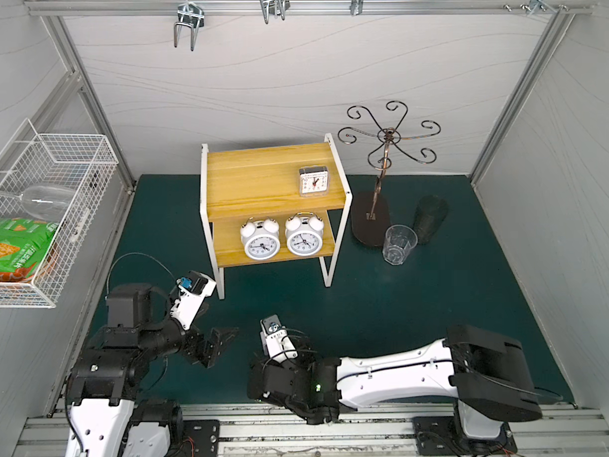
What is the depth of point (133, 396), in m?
0.49
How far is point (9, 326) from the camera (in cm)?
72.2
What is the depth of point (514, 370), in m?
0.47
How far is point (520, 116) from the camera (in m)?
1.05
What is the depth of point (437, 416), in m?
0.78
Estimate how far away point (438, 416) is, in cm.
77.7
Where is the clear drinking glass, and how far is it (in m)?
(398, 239), 1.037 m
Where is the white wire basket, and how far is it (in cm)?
(16, 233), 58.8 cm
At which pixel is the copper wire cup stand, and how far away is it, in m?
(370, 210), 1.092 m
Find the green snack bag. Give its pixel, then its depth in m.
(1, 250), 0.548 m
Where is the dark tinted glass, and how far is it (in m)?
(430, 211), 0.985 m
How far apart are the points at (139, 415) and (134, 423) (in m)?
0.01
